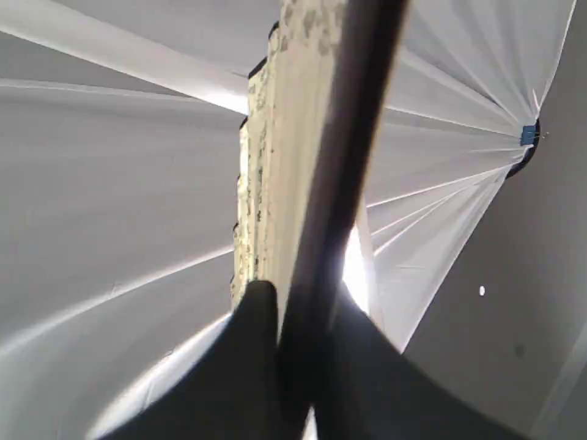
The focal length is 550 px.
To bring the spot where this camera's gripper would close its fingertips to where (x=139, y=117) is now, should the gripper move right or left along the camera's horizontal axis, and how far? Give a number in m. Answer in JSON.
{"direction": "left", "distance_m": 0.365}

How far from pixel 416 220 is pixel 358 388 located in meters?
1.587

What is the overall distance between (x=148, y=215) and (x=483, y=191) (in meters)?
0.952

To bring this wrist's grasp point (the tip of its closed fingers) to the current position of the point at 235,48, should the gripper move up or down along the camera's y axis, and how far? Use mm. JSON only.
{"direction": "up", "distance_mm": 419}

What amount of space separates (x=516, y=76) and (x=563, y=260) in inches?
88.27

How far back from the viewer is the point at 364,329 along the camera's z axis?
9.4 centimetres

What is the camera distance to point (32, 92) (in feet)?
3.981

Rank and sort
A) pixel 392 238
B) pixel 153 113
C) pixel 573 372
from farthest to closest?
pixel 573 372
pixel 392 238
pixel 153 113

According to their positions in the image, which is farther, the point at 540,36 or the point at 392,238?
the point at 392,238

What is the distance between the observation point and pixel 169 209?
140.1 centimetres

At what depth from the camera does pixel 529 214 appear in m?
3.265

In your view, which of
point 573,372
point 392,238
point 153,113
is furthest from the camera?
point 573,372

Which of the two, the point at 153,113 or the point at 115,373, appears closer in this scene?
the point at 153,113

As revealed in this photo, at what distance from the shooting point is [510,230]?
10.985 feet

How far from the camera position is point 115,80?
4.071 ft

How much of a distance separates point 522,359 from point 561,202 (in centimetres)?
110.0

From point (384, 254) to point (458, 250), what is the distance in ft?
0.790

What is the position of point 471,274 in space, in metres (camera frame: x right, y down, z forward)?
(1.128, 0.344, 3.545)

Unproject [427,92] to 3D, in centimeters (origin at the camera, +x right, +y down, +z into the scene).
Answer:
(32.8, -31.3, 134.4)

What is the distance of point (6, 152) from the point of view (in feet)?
4.106

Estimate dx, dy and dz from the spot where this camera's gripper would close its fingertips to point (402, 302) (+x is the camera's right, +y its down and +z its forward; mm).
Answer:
(341, 236, 1628)

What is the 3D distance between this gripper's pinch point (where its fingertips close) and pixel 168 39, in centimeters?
120.2

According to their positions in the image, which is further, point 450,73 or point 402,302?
point 402,302

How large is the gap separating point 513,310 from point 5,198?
3.100 metres

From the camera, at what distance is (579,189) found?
309.5 cm

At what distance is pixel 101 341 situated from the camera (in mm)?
1547

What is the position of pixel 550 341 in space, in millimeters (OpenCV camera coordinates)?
(1589, 748, 3513)
